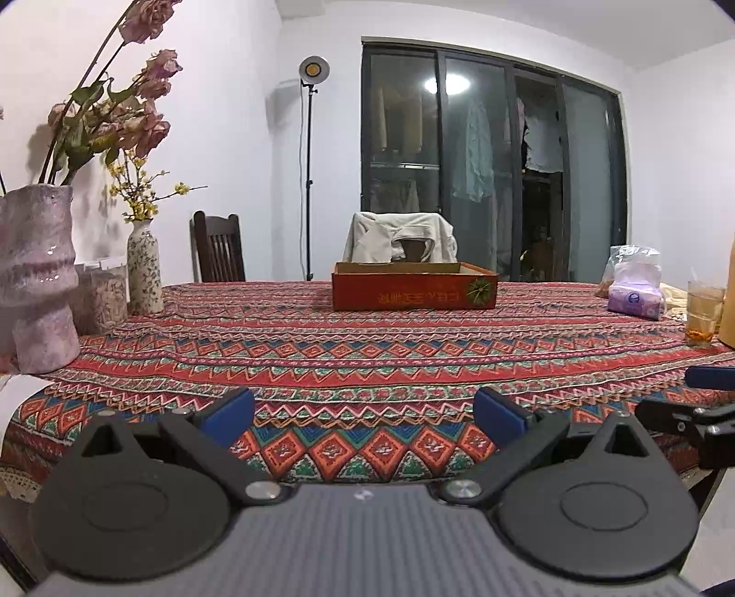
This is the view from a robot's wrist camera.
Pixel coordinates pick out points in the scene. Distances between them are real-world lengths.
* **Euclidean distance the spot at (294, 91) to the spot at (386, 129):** 0.71 m
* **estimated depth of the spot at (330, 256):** 2.24 m
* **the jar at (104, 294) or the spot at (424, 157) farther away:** the spot at (424, 157)
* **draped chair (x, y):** (398, 241)
